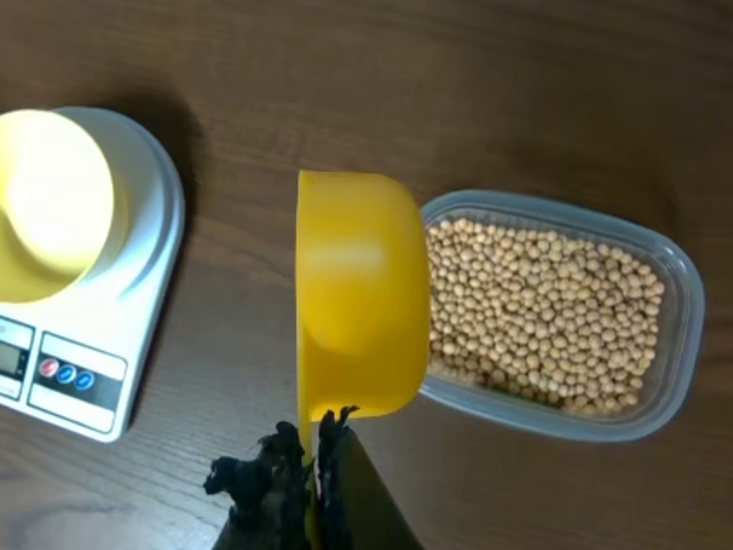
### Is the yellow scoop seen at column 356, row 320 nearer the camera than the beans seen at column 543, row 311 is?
Yes

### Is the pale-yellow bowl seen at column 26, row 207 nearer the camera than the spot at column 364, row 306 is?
No

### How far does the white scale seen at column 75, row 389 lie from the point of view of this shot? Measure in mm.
Looks like 367 millimetres.

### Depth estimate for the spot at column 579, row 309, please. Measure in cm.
Its depth is about 32.3 centimetres.

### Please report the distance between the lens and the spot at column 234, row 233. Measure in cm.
Depth: 39.2 centimetres.

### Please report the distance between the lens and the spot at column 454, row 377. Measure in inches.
Roughly 12.9 inches.

